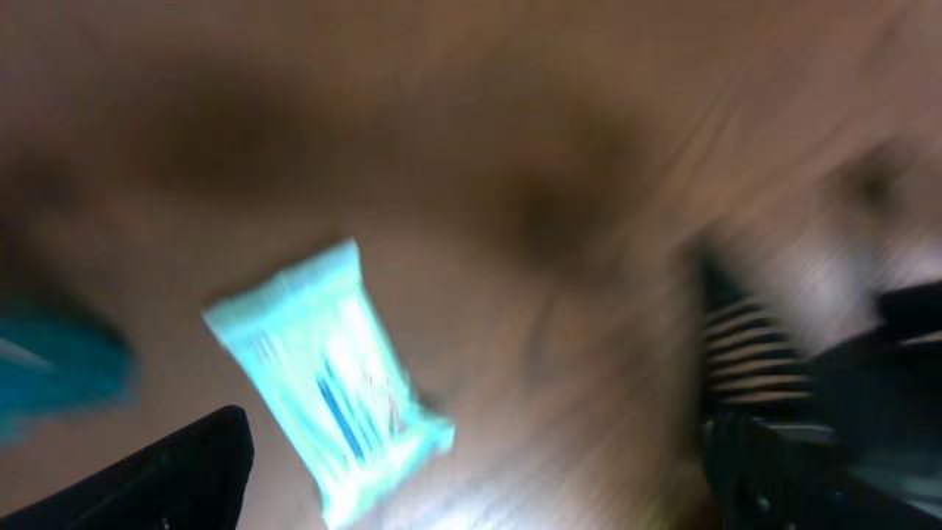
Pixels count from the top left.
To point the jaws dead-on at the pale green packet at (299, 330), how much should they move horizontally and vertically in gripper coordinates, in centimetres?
left: 10.2 cm, then down: 8.4 cm
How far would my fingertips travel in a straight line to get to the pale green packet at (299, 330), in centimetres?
21.0 cm
